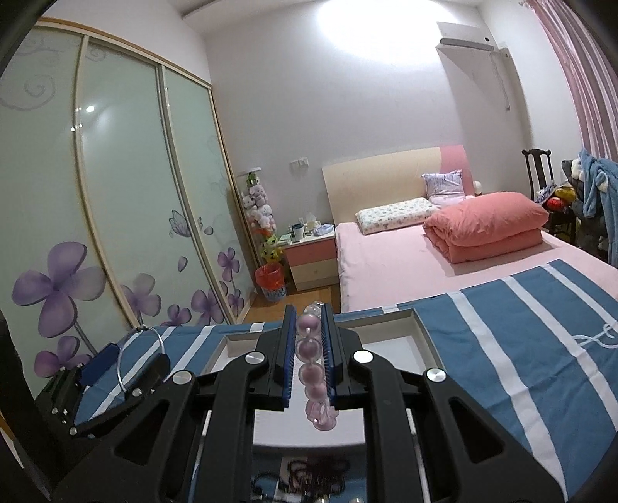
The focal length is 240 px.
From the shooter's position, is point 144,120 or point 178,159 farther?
point 178,159

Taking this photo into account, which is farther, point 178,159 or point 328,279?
point 328,279

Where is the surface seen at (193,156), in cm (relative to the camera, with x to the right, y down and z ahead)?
(-92.1, -75.7, 164.0)

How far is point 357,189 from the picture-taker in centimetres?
212.5

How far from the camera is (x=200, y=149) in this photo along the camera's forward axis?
5.703 feet

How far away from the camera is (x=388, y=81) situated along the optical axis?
71.59 inches

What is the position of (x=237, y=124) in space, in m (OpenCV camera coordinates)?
(-0.727, -1.280, 2.106)

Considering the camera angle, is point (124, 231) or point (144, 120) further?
point (144, 120)

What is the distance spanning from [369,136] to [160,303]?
2.162m

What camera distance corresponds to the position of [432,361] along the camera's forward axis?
0.246m

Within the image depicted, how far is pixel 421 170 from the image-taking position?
1.982 metres

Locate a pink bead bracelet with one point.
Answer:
(311, 377)

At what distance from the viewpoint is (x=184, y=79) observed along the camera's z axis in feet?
4.855

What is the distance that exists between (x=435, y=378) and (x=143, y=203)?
1454 mm

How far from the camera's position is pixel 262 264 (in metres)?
2.425

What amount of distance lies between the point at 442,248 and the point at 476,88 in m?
2.124

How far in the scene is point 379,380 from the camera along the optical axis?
64 mm

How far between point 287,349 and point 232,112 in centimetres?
257.6
